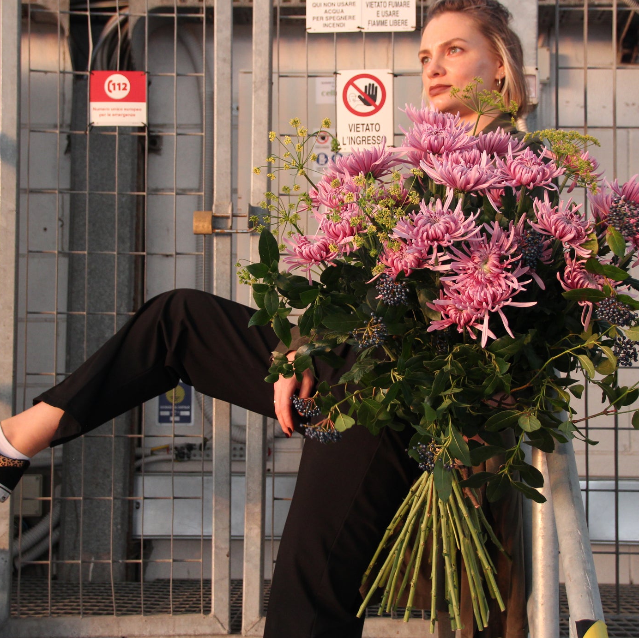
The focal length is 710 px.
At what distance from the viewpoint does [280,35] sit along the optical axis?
3183 millimetres

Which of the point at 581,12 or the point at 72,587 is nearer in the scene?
the point at 72,587

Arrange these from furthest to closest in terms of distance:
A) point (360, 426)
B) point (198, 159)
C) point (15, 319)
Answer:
point (198, 159)
point (15, 319)
point (360, 426)

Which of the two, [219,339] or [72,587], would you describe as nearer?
[219,339]

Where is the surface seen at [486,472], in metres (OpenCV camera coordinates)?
(0.27, 0.25, 1.16)

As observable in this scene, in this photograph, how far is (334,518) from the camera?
1686 millimetres

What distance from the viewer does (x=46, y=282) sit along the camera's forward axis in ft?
10.5

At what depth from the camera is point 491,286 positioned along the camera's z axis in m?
1.01

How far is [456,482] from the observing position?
1.31 meters

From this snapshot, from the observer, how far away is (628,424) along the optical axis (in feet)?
10.0

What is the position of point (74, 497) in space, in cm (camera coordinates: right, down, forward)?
(-87, 64, 251)

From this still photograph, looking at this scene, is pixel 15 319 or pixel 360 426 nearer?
pixel 360 426

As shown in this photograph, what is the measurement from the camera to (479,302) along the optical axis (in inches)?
40.1

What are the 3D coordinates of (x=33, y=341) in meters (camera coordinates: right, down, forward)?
(-1.23, 0.10, 3.03)

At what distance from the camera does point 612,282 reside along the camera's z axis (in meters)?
1.05

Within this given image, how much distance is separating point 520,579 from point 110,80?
7.18 ft

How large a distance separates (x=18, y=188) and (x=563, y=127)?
2.14m

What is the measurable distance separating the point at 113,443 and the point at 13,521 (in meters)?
0.42

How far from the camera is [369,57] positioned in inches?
117

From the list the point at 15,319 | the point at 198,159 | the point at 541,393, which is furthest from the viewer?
the point at 198,159

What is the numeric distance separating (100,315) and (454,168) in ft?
7.95

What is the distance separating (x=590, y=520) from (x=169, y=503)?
1808 mm

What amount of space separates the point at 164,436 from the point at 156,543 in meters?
0.64
